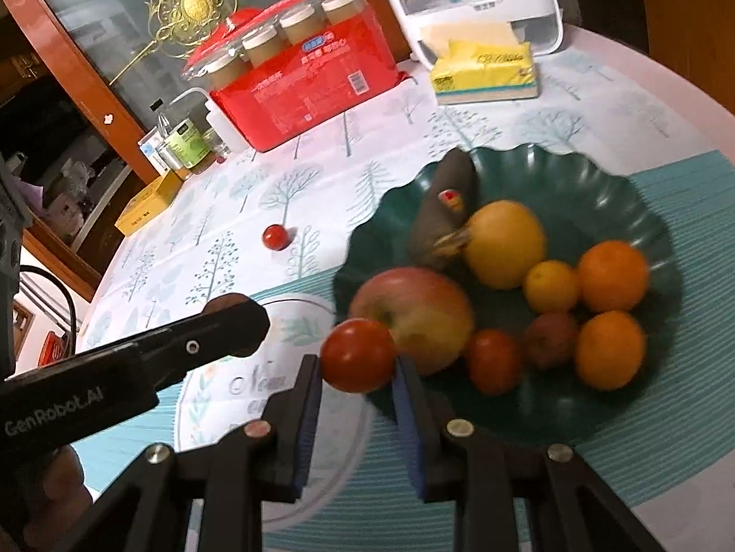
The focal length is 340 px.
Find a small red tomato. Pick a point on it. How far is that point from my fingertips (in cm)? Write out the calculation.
Where the fingertips would meet: at (359, 369), depth ≈ 12.9 cm
Small red tomato: at (357, 355), depth ≈ 11.6 cm
Forward = object depth − fingertip depth = 11.6 − 12.9 = -1.3 cm
Right of the fingertips ≈ -0.1 cm
Down from the fingertips ≈ -0.9 cm
Total distance = √(forward² + right² + down²) = √((-1.3)² + (-0.1)² + (-0.9)²) = 1.6 cm
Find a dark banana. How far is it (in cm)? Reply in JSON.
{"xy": [445, 214], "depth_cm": 21.5}
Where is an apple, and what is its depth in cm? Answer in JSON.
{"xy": [412, 311], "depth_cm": 16.4}
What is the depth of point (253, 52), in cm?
41.1
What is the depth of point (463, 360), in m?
0.191
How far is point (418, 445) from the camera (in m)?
0.075
